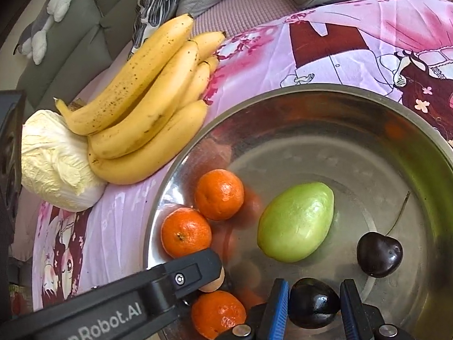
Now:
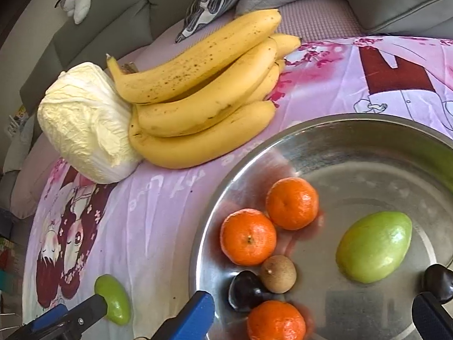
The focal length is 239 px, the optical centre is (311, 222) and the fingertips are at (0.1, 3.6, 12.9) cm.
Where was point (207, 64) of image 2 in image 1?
[134, 84]
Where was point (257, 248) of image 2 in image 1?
[190, 243]
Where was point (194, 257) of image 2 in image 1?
[145, 261]
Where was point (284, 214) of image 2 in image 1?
[209, 206]
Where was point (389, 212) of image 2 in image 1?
[303, 184]
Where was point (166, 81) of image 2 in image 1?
[103, 109]
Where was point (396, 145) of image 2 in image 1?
[320, 113]
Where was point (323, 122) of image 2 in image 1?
[240, 108]
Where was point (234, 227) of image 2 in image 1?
[167, 228]
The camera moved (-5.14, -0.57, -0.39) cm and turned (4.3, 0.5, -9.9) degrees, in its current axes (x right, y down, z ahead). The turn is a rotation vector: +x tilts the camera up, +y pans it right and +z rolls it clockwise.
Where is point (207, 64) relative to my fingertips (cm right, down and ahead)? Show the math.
Match in image 1: (134, 84)
Lens distortion: too large to triangulate
Estimated depth ~ 16.2 cm
Right of the camera ~ -9.2 cm
Down from the camera ~ -14.0 cm
Offset = (right, down, depth) - fingertips = (-9.2, -14.0, 16.2) - (0.1, 3.6, 12.9) = (-9.3, -17.6, 3.3) cm
Would closing now pinch that exact spot? no
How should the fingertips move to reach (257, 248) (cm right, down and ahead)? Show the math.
Match in image 1: (190, 243)
Lens distortion: too large to triangulate
Estimated depth ~ 15.1 cm
Right of the camera = (x - centre x) * depth / focal length = (257 - 311) * 15.1 / 239 = -3.4 cm
Down from the camera = (y - centre y) * depth / focal length = (248 - 222) * 15.1 / 239 = 1.6 cm
Offset = (right, down, depth) - fingertips = (-3.4, 1.6, 15.1) - (0.1, 3.6, 12.9) = (-3.5, -2.0, 2.2) cm
Would closing now pinch that exact spot? no
